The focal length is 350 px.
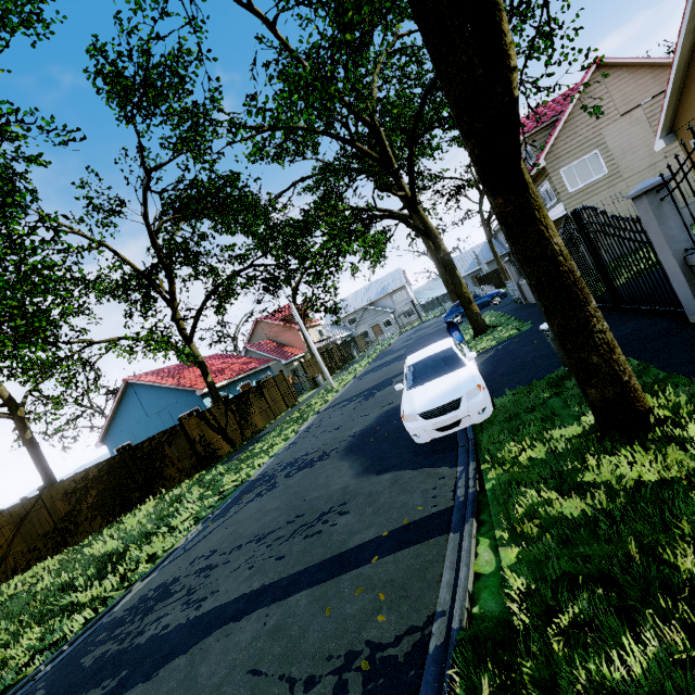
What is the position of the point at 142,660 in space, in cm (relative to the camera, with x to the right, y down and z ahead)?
(-263, 403, 446)

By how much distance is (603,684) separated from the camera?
1961 mm

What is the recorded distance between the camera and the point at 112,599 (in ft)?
21.9

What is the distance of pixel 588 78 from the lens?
1831 centimetres

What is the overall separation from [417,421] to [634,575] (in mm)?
4045

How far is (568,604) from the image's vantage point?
249cm

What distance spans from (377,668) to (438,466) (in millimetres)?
3200

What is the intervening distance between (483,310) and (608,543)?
2338cm

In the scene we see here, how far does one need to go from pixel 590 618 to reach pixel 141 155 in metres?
17.1

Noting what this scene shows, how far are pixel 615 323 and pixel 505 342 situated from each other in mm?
3762

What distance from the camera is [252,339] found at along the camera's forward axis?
42281 mm

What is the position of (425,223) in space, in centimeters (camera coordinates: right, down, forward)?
(343, -550, 1537)

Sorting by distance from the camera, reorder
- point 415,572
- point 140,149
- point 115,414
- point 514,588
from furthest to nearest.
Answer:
point 115,414 > point 140,149 > point 415,572 > point 514,588

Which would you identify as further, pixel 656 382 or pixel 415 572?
pixel 656 382

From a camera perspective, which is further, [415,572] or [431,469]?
[431,469]

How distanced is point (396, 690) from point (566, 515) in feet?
6.95

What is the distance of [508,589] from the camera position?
2980mm

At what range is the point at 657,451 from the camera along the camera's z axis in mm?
3424

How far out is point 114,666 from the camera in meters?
4.66

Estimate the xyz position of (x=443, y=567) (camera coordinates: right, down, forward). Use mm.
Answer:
(991, 2267, 3582)

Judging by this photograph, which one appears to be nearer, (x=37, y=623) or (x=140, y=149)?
(x=37, y=623)

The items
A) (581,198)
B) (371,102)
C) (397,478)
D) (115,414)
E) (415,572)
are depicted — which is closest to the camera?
(415,572)

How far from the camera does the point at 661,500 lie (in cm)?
291
